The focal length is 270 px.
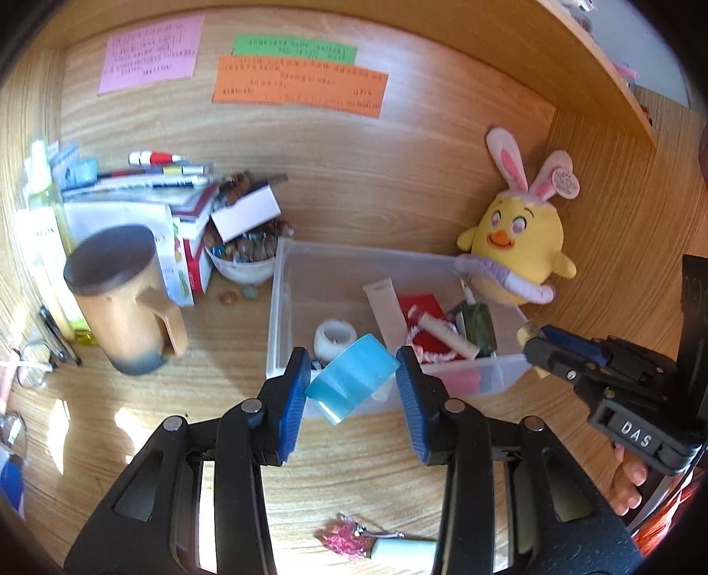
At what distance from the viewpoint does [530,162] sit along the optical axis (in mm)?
377

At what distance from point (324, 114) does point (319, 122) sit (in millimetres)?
12

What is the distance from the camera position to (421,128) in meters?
0.322

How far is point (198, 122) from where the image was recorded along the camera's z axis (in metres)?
0.247

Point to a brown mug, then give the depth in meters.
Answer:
(122, 300), 0.141 meters

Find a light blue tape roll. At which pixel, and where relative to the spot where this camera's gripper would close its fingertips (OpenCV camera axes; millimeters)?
(352, 385), offset (0, 1, -36)

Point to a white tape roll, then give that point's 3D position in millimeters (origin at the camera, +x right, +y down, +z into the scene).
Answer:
[335, 336], at (-18, 48, 256)

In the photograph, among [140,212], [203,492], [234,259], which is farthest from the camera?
[234,259]

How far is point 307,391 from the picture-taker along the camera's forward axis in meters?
0.103

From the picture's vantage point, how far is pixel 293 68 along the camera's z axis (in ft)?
0.778

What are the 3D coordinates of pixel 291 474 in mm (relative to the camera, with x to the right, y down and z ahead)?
(-47, 142, 166)

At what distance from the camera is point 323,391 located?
3.94 inches

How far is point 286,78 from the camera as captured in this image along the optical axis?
244 millimetres

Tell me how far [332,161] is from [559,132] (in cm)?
40.6

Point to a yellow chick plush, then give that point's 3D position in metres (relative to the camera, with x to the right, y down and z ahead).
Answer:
[518, 251], at (0.227, -0.048, 0.325)

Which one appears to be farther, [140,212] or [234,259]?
[234,259]

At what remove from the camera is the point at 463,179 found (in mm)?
387

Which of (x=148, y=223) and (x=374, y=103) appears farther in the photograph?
(x=374, y=103)

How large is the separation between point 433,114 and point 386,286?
0.250 metres

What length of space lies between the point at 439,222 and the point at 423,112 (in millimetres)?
185

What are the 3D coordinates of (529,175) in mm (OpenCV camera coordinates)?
(319, -203, 390)

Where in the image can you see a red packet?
(425,305)

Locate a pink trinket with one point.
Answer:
(343, 538)
